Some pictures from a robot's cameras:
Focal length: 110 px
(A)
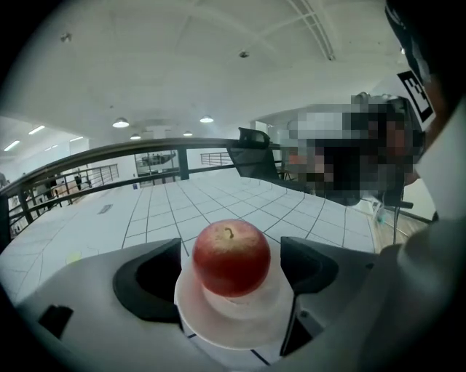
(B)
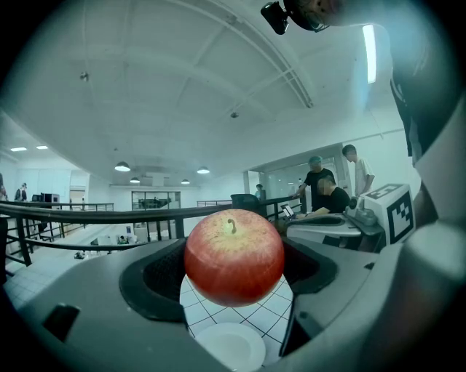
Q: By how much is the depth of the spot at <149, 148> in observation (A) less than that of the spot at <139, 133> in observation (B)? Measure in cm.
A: 233.5 centimeters
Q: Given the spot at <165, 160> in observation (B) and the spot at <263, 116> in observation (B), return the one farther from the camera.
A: the spot at <165, 160> in observation (B)
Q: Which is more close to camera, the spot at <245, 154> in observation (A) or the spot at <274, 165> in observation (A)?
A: the spot at <245, 154> in observation (A)
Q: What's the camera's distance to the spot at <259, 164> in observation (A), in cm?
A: 92.1 centimeters
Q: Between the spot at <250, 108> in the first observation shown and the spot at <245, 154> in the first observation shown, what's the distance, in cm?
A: 362.9 centimeters
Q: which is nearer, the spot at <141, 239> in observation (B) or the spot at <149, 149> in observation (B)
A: the spot at <149, 149> in observation (B)
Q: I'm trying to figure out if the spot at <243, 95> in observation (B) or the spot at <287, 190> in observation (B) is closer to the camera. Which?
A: the spot at <243, 95> in observation (B)
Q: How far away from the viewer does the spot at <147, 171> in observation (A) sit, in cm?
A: 574.6 centimeters
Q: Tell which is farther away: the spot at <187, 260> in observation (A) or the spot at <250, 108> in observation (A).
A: the spot at <250, 108> in observation (A)
